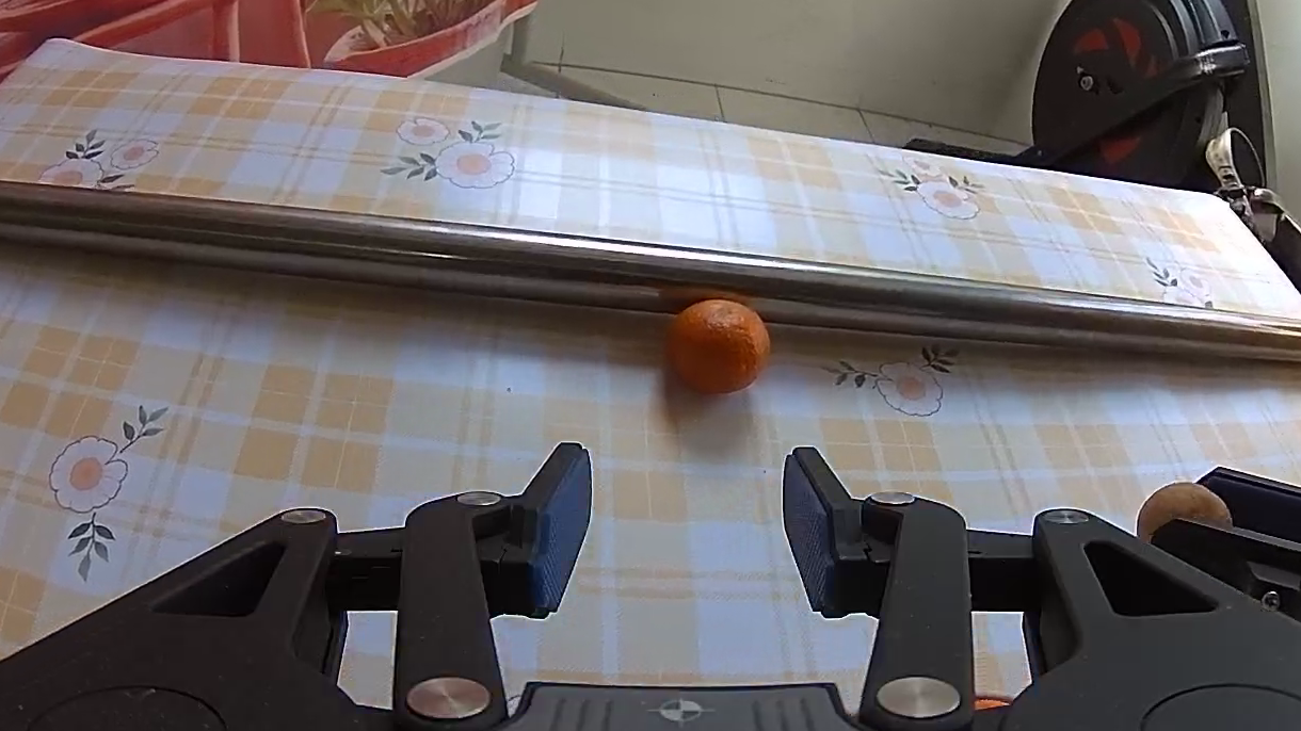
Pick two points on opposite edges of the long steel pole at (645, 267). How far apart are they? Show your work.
True size: about 2.6 cm
Edge pixels: (642, 310), (648, 243)
Size in the image = sqrt((648 - 642)^2 + (310 - 243)^2) = 67 px
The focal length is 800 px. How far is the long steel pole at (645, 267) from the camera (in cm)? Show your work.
Distance = focal length * true size / size in the image = 800 * 2.6 / 67 = 31.0 cm
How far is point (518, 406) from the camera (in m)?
0.278
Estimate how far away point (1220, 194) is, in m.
0.757
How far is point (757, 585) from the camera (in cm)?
24.5
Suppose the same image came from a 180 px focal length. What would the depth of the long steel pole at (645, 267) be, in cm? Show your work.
Distance = focal length * true size / size in the image = 180 * 2.6 / 67 = 7.0 cm
